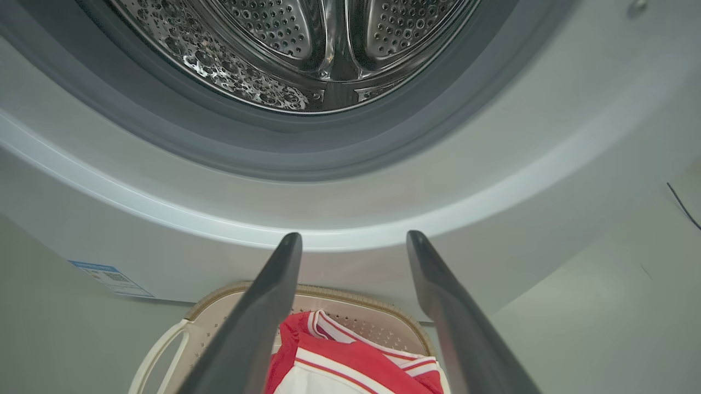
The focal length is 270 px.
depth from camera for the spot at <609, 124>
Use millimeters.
About 163 millimetres

